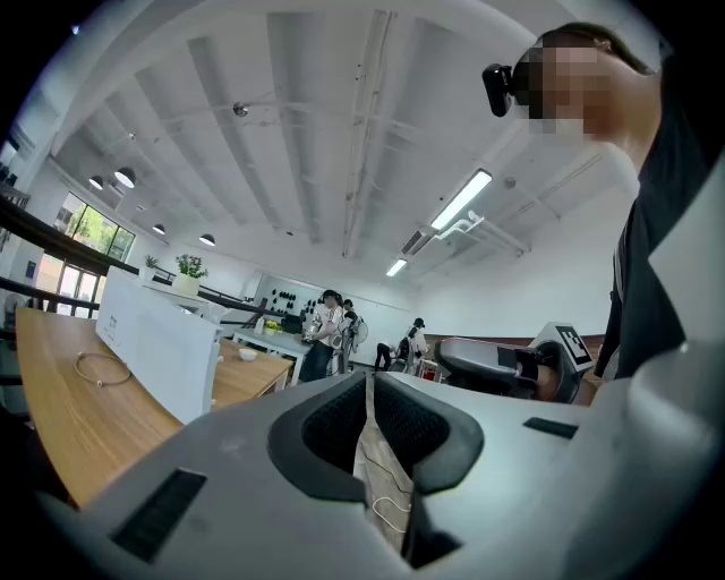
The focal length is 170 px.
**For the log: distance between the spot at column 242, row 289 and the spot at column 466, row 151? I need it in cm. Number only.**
637.2

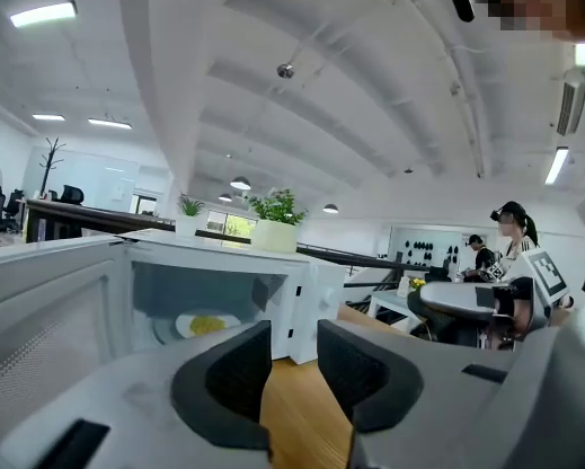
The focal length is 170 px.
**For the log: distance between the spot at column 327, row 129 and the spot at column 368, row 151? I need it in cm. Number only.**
122.1

